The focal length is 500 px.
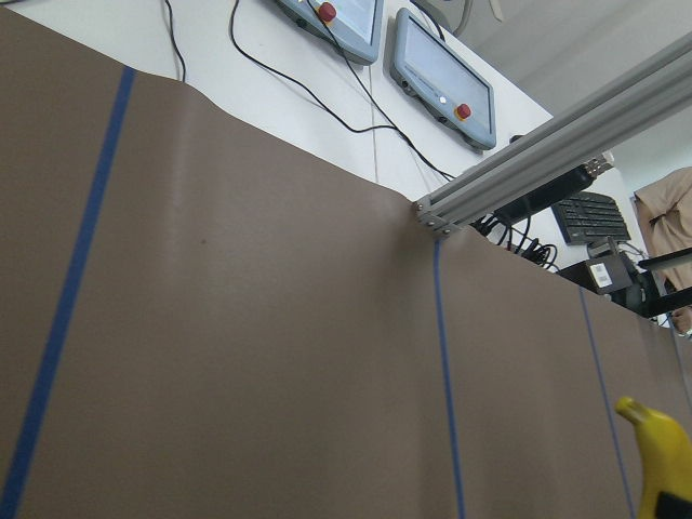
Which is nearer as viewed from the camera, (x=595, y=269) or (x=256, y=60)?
(x=256, y=60)

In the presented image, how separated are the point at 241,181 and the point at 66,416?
0.829 ft

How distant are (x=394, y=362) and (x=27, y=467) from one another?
33.1 centimetres

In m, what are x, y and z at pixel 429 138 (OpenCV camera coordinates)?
(0.162, -0.237, 0.970)

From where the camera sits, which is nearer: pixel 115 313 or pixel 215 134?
pixel 115 313

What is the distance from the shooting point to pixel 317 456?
1.387ft

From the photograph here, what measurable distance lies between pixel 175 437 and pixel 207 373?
0.052 m

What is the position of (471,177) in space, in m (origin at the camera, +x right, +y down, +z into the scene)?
(0.149, -0.099, 0.594)

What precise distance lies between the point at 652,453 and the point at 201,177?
0.438 metres

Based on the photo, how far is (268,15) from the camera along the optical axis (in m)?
0.790

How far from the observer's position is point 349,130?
32.11 inches

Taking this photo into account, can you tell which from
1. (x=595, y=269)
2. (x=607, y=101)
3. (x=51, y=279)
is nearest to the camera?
(x=51, y=279)

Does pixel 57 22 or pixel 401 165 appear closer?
pixel 57 22

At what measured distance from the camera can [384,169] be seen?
0.834m

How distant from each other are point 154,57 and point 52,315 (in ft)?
1.306

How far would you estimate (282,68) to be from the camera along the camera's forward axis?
762 millimetres

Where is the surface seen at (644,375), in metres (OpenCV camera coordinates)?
(0.563, 0.215, 0.943)

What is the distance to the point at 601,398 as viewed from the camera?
2.614 feet

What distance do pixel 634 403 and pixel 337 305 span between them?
0.880ft

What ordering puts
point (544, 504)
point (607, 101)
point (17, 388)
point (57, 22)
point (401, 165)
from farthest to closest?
point (401, 165)
point (544, 504)
point (57, 22)
point (607, 101)
point (17, 388)

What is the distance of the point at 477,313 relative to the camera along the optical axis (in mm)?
656

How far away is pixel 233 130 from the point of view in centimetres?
49.8

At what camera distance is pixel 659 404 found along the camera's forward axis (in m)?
0.937
